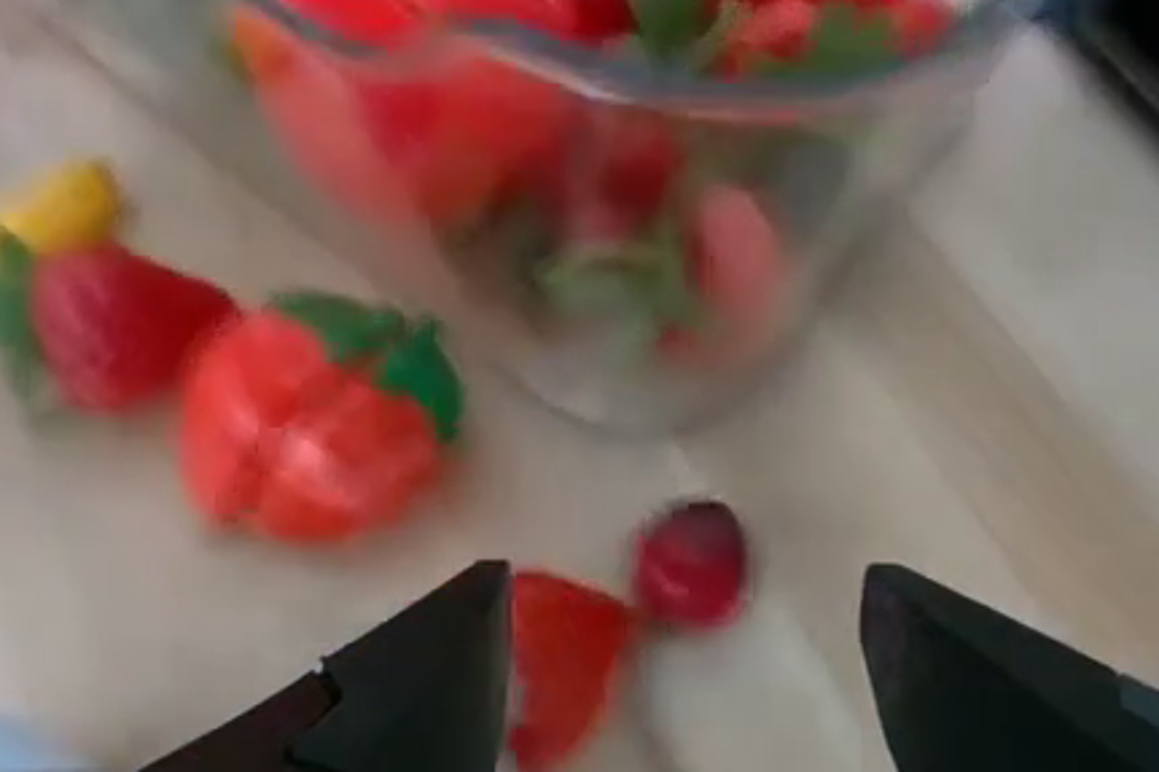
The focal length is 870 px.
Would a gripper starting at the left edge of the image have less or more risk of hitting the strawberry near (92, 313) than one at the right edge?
More

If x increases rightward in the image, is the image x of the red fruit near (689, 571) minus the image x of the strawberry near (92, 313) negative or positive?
Positive

